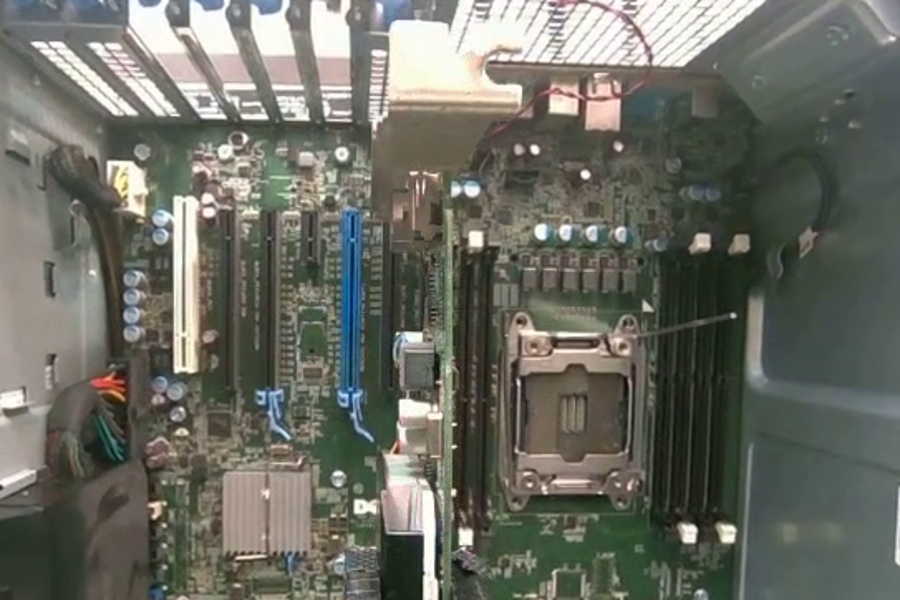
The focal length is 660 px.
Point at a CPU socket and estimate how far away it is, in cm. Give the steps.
Position in the image: (572, 393)
Opposite edges: (571, 494), (573, 333)
Size in the image = sqrt((573 - 571)^2 + (494 - 333)^2) = 161 px
True size ≈ 8.3 cm
Distance = focal length * true size / size in the image = 660 * 8.3 / 161 = 34.0 cm
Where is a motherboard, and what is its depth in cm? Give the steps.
Position in the image: (285, 314)
Opposite edges: (149, 362), (737, 372)
Size in the image = sqrt((737 - 149)^2 + (372 - 362)^2) = 588 px
True size ≈ 30.4 cm
Distance = focal length * true size / size in the image = 660 * 30.4 / 588 = 34.1 cm
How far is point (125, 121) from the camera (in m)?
0.320
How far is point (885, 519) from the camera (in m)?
0.249
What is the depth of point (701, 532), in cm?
33.2
